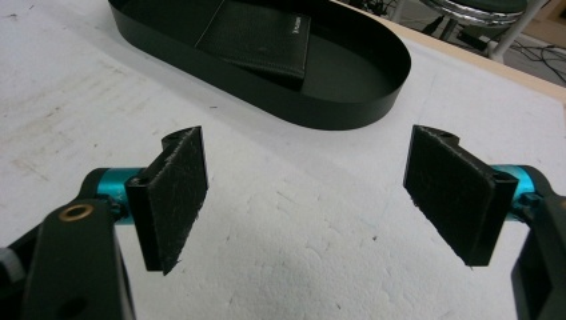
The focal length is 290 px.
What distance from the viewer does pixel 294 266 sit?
157 millimetres

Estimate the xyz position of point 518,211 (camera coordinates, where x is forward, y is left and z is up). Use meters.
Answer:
(0.079, -0.065, -0.014)

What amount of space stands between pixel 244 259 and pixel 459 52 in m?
0.355

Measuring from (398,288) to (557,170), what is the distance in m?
0.182

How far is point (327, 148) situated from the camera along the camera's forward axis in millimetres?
213

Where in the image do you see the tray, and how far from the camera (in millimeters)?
(347, 111), 209 millimeters

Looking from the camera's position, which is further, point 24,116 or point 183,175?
point 24,116

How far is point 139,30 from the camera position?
0.241 m

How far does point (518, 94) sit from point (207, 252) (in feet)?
1.086

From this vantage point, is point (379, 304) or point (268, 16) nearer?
point (379, 304)

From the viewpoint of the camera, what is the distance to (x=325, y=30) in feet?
1.034

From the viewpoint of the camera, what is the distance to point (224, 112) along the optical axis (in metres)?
0.223

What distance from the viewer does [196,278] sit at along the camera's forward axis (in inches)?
5.79

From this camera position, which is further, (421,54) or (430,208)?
(421,54)

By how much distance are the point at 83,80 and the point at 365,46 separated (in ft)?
0.845

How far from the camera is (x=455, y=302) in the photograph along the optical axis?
0.509ft

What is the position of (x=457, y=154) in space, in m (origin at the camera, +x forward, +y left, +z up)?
(0.086, -0.052, 0.002)

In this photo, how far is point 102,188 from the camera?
8.1 centimetres
